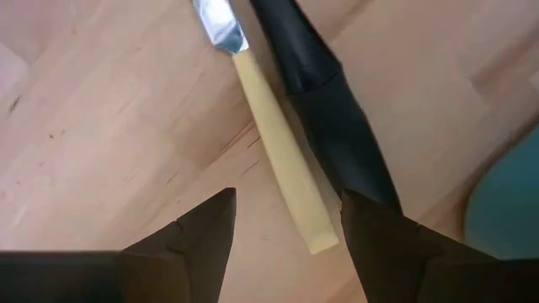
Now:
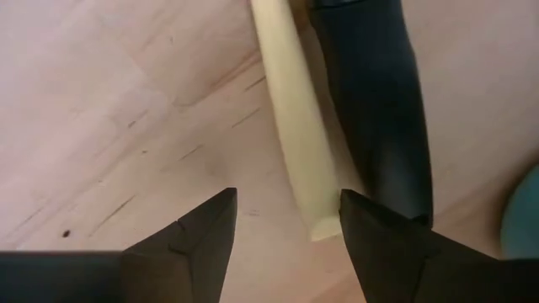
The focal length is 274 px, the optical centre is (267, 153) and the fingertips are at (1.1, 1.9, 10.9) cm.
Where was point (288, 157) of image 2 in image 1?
[283, 188]
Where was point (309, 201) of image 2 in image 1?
[305, 222]
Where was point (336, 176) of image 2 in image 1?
[322, 206]
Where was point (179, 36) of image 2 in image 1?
[196, 116]
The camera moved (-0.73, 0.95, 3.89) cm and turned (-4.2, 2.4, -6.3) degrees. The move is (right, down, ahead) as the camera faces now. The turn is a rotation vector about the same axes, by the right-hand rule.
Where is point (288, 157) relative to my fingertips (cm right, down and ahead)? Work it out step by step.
Same point in image 1: (283, 188)
Lens distortion: small
With the camera's turn undone = (283, 188) rotated by (4.2, -2.4, 6.3) degrees = (269, 169)
Shift in x = 269 − 288 = -19 px
Pixels from centre = 269 − 267 = 2 px
Depth = (focal length × move right − pixels from centre × move ahead) ÷ shift = (274 × (-0.73) − 2 × 3.89) ÷ (-19) = (-200.02 − 7.78) ÷ (-19) = -207.8 ÷ (-19) = 10.9 cm
Right of the camera = (x − centre x) × depth ÷ focal length = (288 − 267) × 10.9 ÷ 274 = 0.8 cm
Down from the camera = (y − centre y) × depth ÷ focal length = (157 − 153) × 10.9 ÷ 274 = 0.2 cm
From the fingertips = (right, down, depth) − fingertips = (0.8, 0.2, 10.9) − (1.1, 1.9, 10.9) = (-0.3, -1.7, 0.0) cm
Between the fingers? maybe
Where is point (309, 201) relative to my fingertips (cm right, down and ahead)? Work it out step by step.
Same point in image 1: (305, 222)
Lens distortion: small
With the camera's turn undone = (305, 222) rotated by (4.2, -2.4, 6.3) degrees = (286, 204)
Shift in x = 286 − 309 = -23 px
Pixels from centre = 286 − 267 = 19 px
Depth = (focal length × move right − pixels from centre × move ahead) ÷ shift = (274 × (-0.73) − 19 × 3.89) ÷ (-23) = (-200.02 − 73.91) ÷ (-23) = -273.93 ÷ (-23) = 11.9 cm
Right of the camera = (x − centre x) × depth ÷ focal length = (309 − 267) × 11.9 ÷ 274 = 1.8 cm
Down from the camera = (y − centre y) × depth ÷ focal length = (201 − 153) × 11.9 ÷ 274 = 2.1 cm
From the fingertips = (right, down, depth) − fingertips = (1.8, 2.1, 11.9) − (1.1, 1.9, 10.9) = (0.7, 0.2, 1.0) cm
Between the fingers? maybe
